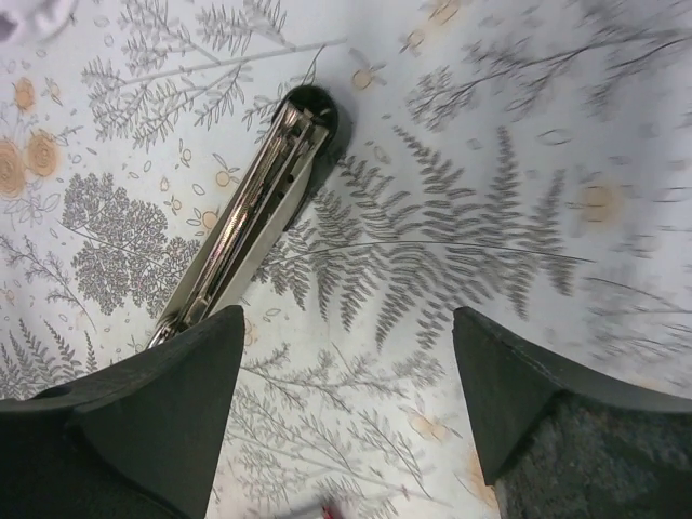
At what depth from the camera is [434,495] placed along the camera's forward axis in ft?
0.673

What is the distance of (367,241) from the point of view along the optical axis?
0.196 m

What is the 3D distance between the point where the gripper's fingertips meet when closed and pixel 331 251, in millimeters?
61

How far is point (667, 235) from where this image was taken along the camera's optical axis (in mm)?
151

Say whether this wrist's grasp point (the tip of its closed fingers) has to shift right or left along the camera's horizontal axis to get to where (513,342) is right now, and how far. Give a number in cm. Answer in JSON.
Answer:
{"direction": "right", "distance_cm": 4.2}

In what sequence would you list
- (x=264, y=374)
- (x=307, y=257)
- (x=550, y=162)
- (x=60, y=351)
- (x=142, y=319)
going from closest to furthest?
(x=550, y=162), (x=307, y=257), (x=264, y=374), (x=142, y=319), (x=60, y=351)

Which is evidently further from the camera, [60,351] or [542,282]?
[60,351]

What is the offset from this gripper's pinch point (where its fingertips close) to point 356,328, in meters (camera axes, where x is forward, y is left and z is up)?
(0.057, -0.004, -0.012)

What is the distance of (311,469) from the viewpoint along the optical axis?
23.2cm

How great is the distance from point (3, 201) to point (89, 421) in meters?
0.321

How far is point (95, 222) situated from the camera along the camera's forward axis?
0.866ft

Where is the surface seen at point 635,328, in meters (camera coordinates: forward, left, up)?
(0.160, -0.109, -0.024)

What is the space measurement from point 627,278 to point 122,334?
280 mm

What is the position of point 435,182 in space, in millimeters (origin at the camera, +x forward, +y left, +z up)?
(180, -36, 35)

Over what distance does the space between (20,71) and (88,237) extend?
0.373ft

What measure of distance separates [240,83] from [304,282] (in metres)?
0.103

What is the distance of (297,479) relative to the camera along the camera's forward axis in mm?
237

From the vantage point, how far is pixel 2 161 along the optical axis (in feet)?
0.951

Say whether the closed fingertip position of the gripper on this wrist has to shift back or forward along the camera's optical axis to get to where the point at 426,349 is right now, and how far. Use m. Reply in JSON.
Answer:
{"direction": "forward", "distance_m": 0.045}

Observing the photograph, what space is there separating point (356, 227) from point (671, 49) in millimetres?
132

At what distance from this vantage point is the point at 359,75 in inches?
7.27

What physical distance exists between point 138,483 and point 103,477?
12 mm

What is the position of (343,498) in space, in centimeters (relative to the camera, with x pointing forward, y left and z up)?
(22.7, 0.4, -12.7)

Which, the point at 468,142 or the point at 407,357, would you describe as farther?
the point at 407,357

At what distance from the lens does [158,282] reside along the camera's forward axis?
0.252m

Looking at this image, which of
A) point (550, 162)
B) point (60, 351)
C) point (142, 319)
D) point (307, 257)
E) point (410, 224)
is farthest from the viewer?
point (60, 351)
